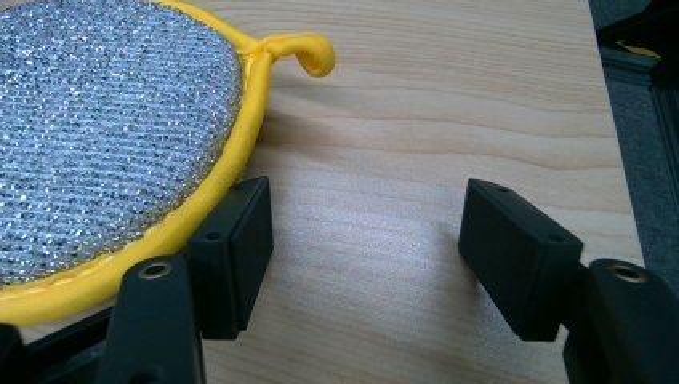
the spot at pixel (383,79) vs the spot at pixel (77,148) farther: spot at pixel (383,79)
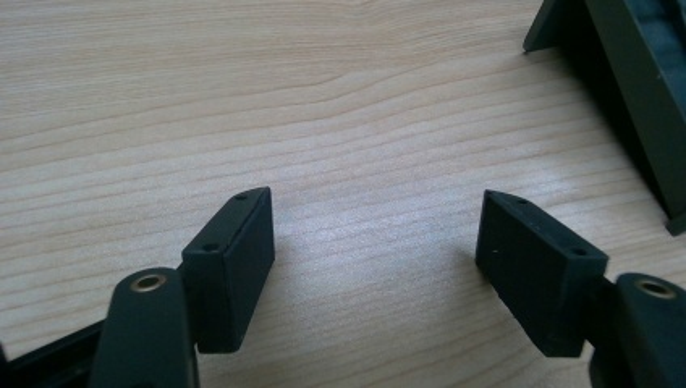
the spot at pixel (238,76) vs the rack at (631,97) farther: spot at pixel (238,76)
